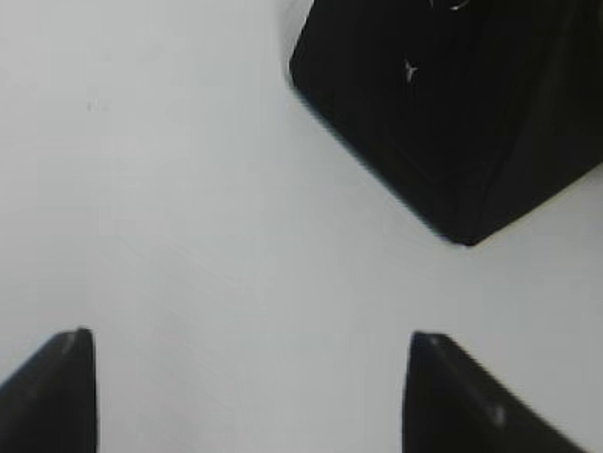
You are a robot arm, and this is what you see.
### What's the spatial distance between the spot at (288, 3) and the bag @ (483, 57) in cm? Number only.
22.8

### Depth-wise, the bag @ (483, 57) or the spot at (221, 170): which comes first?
bag @ (483, 57)

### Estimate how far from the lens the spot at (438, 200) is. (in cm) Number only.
41.6

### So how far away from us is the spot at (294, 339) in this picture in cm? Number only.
38.5

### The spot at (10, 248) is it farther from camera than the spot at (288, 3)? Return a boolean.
false

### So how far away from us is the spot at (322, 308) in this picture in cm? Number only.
39.9

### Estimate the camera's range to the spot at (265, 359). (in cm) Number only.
37.6

